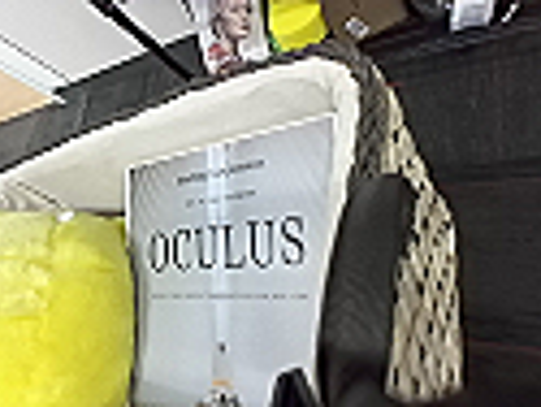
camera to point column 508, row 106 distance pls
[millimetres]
861 millimetres
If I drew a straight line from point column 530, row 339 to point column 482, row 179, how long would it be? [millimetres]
327 millimetres
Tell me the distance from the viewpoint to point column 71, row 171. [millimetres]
327 millimetres
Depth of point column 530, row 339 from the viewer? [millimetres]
712 millimetres
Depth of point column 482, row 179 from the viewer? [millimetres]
839 millimetres
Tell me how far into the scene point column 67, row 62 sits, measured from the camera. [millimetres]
1585 millimetres
